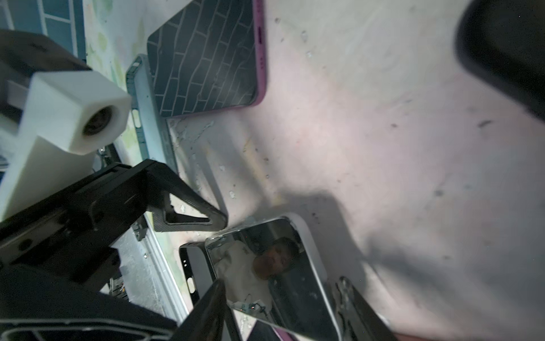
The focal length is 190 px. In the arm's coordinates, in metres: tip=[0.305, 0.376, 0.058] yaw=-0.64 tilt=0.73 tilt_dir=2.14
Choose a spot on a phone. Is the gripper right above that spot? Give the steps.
Phone: pixel (207, 46)
Going straight down, the gripper lands at: (306, 257)
Gap right in the picture ≈ -0.081 m
Gap up in the picture ≈ 0.124 m
Picture right, in the arm's axes = (cos(yaw), sin(yaw)) = (cos(-0.64), sin(-0.64)) = (0.802, -0.597)
Picture up, in the arm's axes = (-sin(yaw), cos(yaw)) = (0.597, 0.802)
Move = gap right × picture right + gap up × picture up = -0.081 × (0.802, -0.597) + 0.124 × (0.597, 0.802) = (0.009, 0.148) m
Goal = tip + move = (0.305, 0.376) + (0.009, 0.148) = (0.314, 0.524) m
Distance to move = √(0.009² + 0.148²) = 0.148 m
Lined up (within 0.02 m)? 0.148 ≥ 0.02, so no
